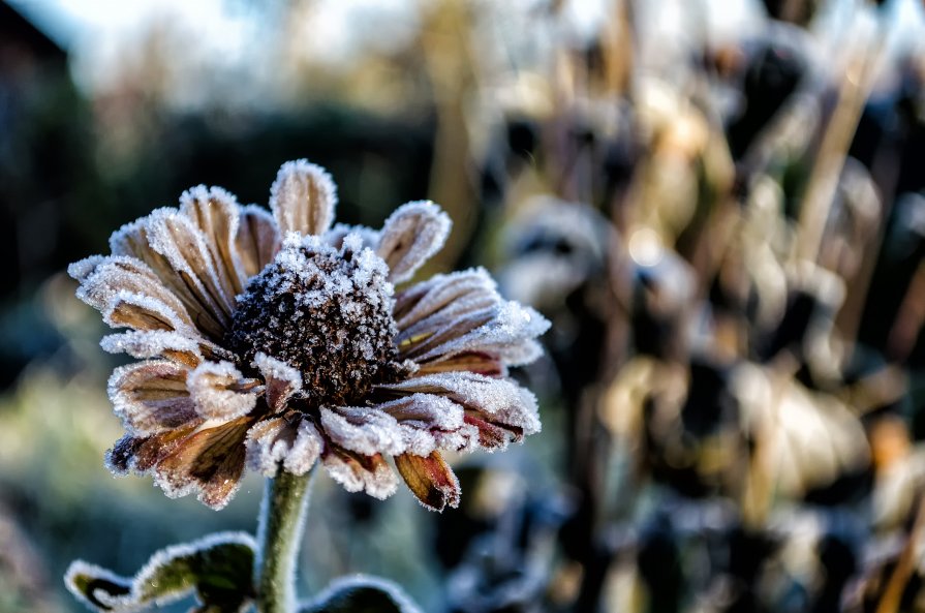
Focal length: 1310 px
Determine the physical width of the flower center disc. Measure in millimeters. Number only.
23

Teleop here, how wide is the flower stem at column 280, row 541 so I can set the jaws in millimeters? Number only.
6

How far off is the flower petal at column 481, row 399 from whoever took this picture in millimeters? Number only.
164

What's the z-distance of the blurred green leaf at column 174, row 576 from the camera in millimeters? Number only.
175

